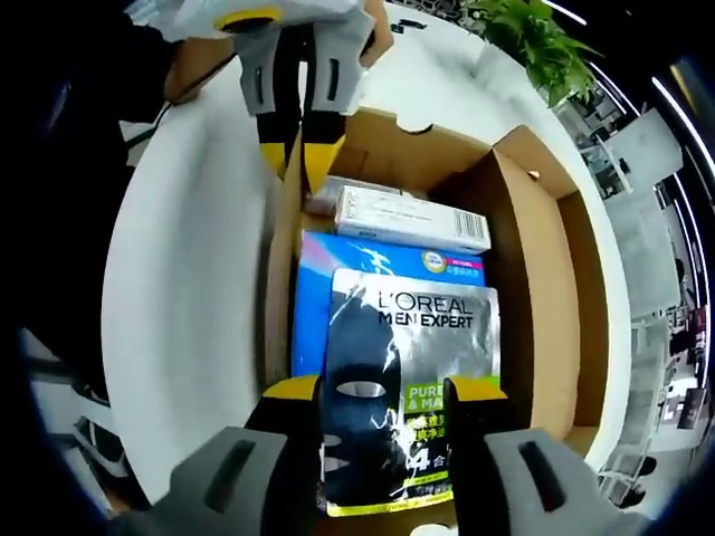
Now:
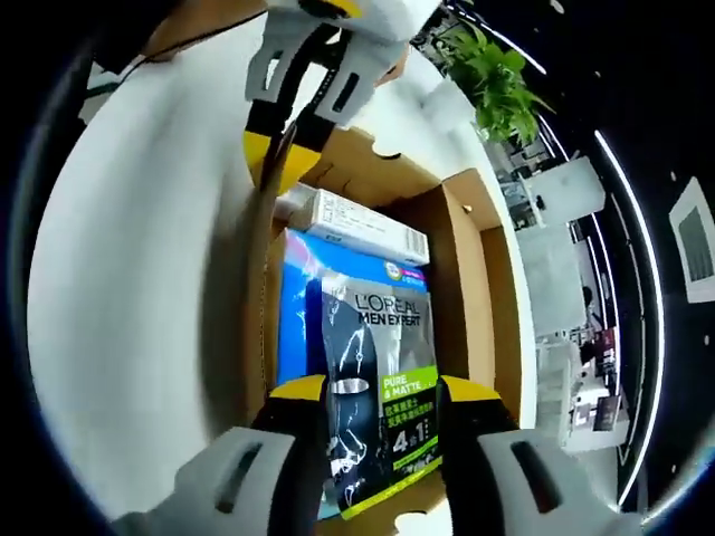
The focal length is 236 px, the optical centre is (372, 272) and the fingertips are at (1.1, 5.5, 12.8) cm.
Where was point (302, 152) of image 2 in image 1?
[316, 148]
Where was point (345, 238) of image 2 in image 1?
[379, 232]
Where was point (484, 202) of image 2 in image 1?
[550, 164]
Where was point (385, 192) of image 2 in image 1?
[434, 171]
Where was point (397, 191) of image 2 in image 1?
[446, 167]
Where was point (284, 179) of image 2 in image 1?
[308, 178]
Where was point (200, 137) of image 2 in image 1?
[240, 157]
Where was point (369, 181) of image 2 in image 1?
[413, 162]
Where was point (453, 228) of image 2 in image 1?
[511, 200]
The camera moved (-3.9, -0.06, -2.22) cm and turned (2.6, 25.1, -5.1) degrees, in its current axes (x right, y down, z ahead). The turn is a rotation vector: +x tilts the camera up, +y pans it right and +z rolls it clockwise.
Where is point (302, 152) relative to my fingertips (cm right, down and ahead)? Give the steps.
In image 1: (316, 148)
Lens distortion: noticeable, but triangulation still works here
Corrected for the turn = (316, 148) rotated by (-2.6, -25.1, 5.1) degrees = (203, 125)
Shift in x = 203 - 302 = -99 px
Pixels from centre = 203 - 372 = -169 px
Depth = (focal length * move right - pixels from centre * move ahead) / shift = (236 * (-3.9) - (-169) * (-2.22)) / (-99) = (-920.4 - 375.18) / (-99) = -1295.58 / (-99) = 13.1 cm
Right of the camera: about -4.5 cm
Down from the camera: about -7.7 cm
From the fingertips = (right, down, depth) - fingertips = (-4.5, -7.7, 13.1) - (1.1, 5.5, 12.8) = (-5.6, -13.2, 0.3) cm
Between the fingers? no
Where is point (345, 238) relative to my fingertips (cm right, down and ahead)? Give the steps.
In image 1: (379, 232)
Lens distortion: small
Corrected for the turn = (379, 232) rotated by (-2.6, -25.1, 5.1) degrees = (274, 236)
Shift in x = 274 - 345 = -71 px
Pixels from centre = 274 - 372 = -98 px
Depth = (focal length * move right - pixels from centre * move ahead) / shift = (236 * (-3.9) - (-98) * (-2.22)) / (-71) = (-920.4 - 217.56) / (-71) = -1137.96 / (-71) = 16.0 cm
Right of the camera = (x - centre x) * depth / focal length = (345 - 372) * 16.0 / 236 = -1.8 cm
Down from the camera = (y - centre y) * depth / focal length = (238 - 272) * 16.0 / 236 = -2.3 cm
From the fingertips = (right, down, depth) - fingertips = (-1.8, -2.3, 16.0) - (1.1, 5.5, 12.8) = (-2.9, -7.8, 3.2) cm
Between the fingers? no
